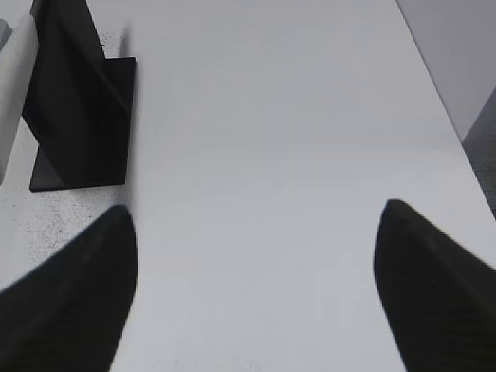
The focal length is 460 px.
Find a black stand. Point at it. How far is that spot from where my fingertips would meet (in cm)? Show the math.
Where the fingertips would meet: at (259, 241), depth ~ 12.1 cm
Black stand: at (77, 108), depth ~ 38.2 cm
Forward = object depth - fingertip depth = 38.2 - 12.1 = 26.1 cm
Right of the fingertips ~ -15.1 cm
Down from the fingertips ~ -5.4 cm
Straight-line distance = sqrt(forward**2 + right**2 + down**2) = sqrt(26.1**2 + (-15.1)**2 + (-5.4)**2) = 30.6 cm
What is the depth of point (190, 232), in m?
0.38
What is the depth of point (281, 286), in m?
0.35
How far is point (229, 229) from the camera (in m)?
0.38
